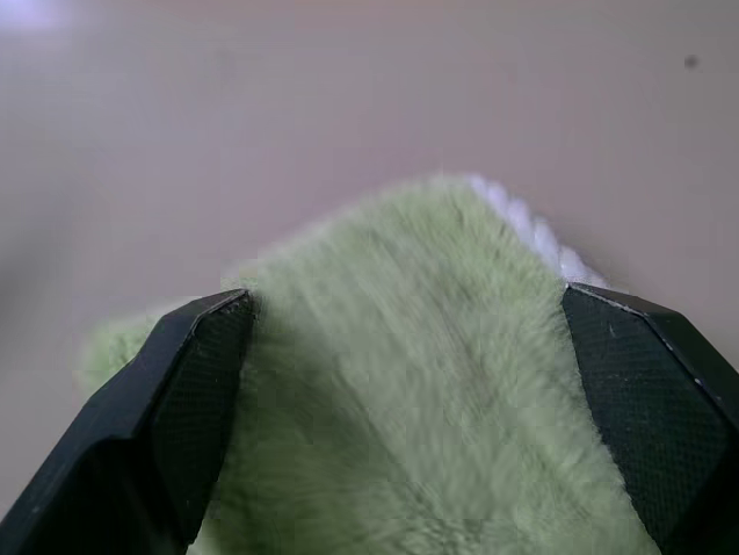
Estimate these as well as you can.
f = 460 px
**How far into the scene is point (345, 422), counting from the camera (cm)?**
8.7 centimetres

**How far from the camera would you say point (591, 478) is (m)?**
0.081 metres

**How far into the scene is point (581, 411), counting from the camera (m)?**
0.085 metres

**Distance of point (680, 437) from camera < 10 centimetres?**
yes

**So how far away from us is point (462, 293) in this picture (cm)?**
10.2 centimetres

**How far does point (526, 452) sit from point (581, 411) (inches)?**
0.5 inches

